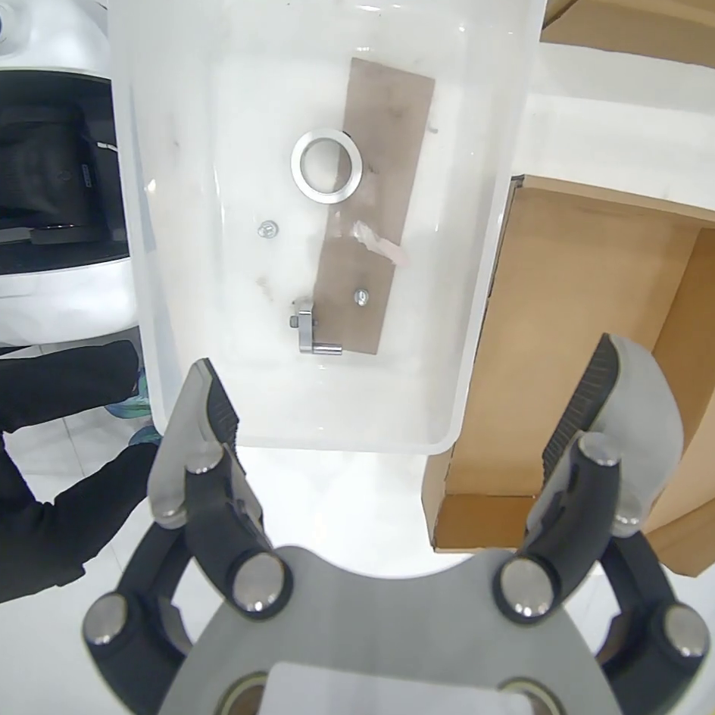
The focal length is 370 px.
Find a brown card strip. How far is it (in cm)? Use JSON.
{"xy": [378, 205], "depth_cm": 27.6}
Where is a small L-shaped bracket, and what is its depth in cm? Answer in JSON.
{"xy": [307, 332], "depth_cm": 28.2}
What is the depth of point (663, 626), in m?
0.062
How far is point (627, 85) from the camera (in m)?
0.262
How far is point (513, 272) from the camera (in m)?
0.302
